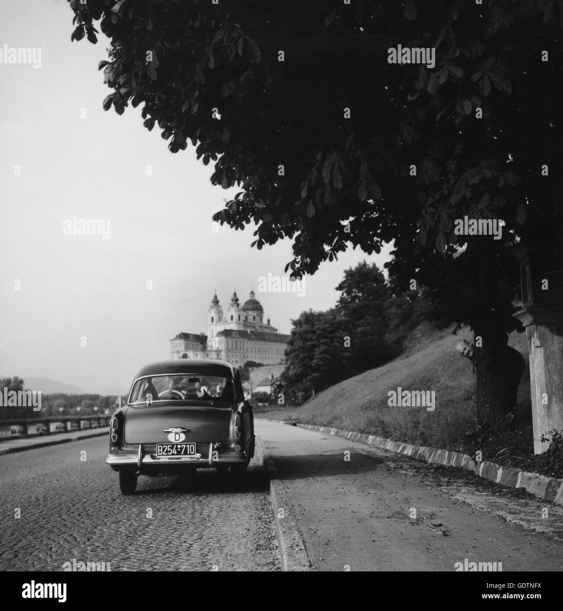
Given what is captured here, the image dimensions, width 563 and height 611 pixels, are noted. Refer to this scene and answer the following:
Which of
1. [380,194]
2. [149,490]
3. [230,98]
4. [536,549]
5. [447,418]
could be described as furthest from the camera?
[447,418]

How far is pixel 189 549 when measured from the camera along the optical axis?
569 centimetres

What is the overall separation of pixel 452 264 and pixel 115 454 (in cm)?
651

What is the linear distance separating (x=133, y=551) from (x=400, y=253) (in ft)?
21.0

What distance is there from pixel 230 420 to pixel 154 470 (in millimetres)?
1242

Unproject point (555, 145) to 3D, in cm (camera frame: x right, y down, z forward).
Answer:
(344, -201, 821)

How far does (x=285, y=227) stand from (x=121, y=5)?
4845mm

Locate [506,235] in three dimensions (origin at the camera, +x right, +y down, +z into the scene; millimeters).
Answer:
(3453, -1071, 10070)

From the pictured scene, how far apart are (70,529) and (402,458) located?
7.21 meters

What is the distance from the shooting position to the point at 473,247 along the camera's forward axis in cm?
1142

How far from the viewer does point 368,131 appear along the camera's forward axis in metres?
8.24

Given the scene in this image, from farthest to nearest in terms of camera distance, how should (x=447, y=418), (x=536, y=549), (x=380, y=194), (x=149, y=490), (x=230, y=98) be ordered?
(x=447, y=418)
(x=149, y=490)
(x=230, y=98)
(x=380, y=194)
(x=536, y=549)

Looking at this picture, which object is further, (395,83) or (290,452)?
(290,452)

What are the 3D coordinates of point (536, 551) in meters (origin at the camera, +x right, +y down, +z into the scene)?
(1.91, 1.84, 4.90)

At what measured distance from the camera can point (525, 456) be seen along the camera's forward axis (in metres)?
8.92

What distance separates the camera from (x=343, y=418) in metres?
27.2

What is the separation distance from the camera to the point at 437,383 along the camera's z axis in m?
29.6

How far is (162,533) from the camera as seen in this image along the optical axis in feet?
21.2

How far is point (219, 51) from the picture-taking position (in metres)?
7.18

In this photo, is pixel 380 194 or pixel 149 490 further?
pixel 149 490

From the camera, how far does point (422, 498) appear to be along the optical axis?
7.53 metres

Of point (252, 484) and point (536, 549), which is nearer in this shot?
point (536, 549)
